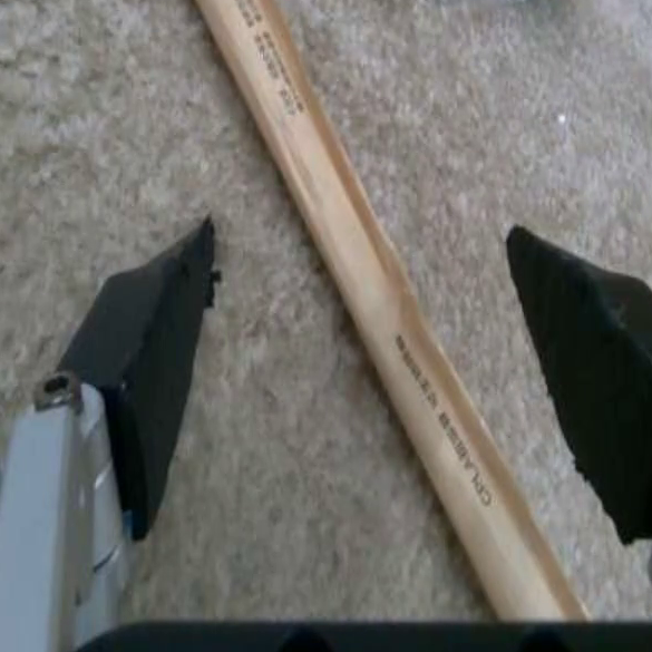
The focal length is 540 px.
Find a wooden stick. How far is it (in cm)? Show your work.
Position in the image: (519, 573)
Opposite edges: (325, 262), (383, 232)
Span in pixels = √((383 - 325)² + (262 - 232)²) = 65 px
Actual span ≈ 1.7 cm
Depth = focal length · actual span / span in pixels = 540 · 1.7 / 65 = 14.1 cm
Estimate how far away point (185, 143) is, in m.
0.14
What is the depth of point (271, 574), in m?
0.12
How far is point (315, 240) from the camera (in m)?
0.15
